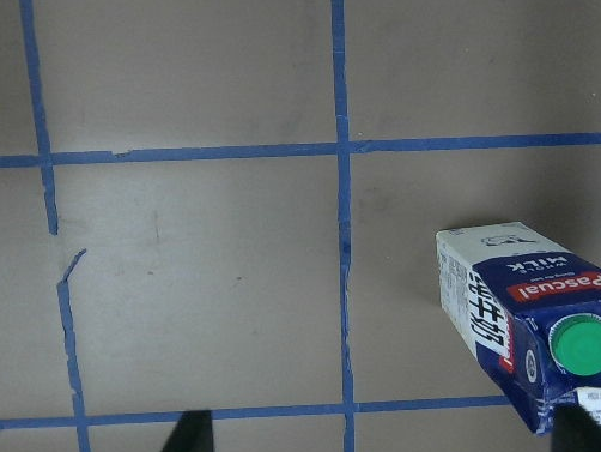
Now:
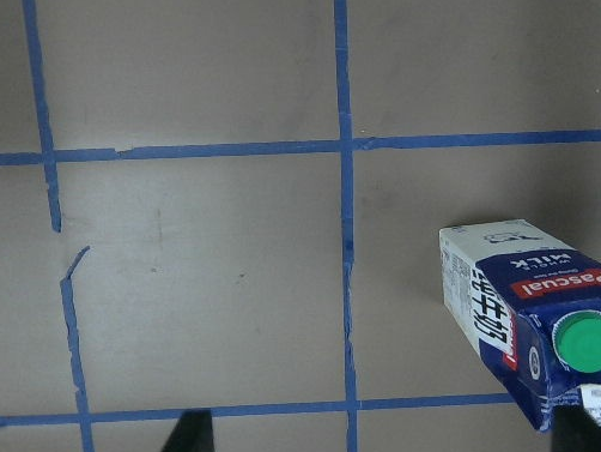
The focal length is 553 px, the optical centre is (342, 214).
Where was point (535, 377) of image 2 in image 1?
[532, 380]
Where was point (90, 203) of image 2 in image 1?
[87, 205]
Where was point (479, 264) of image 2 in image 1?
[476, 267]
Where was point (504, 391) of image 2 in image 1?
[501, 394]
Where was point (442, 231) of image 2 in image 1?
[439, 234]
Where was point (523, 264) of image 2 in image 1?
[520, 267]
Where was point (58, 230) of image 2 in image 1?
[54, 233]
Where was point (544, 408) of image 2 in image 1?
[540, 411]
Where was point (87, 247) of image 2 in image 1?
[84, 250]
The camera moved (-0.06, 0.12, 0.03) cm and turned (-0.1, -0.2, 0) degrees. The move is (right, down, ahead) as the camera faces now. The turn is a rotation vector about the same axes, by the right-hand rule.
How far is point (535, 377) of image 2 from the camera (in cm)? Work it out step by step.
In image 1: (532, 380)
Lens distortion: small
Without the rotation = (532, 380) rotated by (0.1, 0.2, 0) degrees = (534, 379)
Parallax in y = 379 - 377 = 2 px, too small to triangulate
Estimated depth ≈ 30.8 cm
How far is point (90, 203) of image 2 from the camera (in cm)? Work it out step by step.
In image 1: (87, 205)
Lens distortion: small
Without the rotation = (87, 205) rotated by (0.1, 0.2, 0) degrees = (89, 204)
Parallax in x = 89 - 90 = -1 px, too small to triangulate
Estimated depth ≈ 46.6 cm
